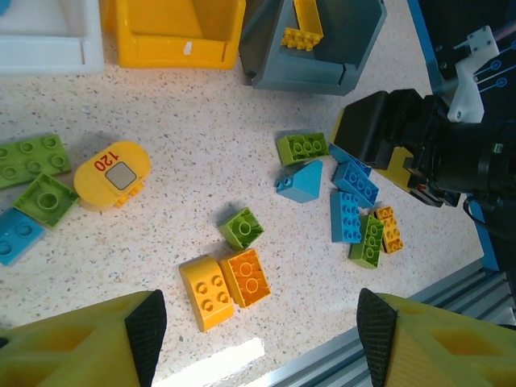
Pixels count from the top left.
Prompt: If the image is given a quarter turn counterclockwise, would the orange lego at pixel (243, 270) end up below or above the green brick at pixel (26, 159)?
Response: above

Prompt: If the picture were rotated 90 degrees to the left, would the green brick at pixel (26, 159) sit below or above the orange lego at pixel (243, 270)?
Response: below

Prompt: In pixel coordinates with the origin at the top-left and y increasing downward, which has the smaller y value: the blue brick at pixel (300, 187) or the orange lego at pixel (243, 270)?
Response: the blue brick

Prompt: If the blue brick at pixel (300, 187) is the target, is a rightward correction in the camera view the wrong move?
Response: no

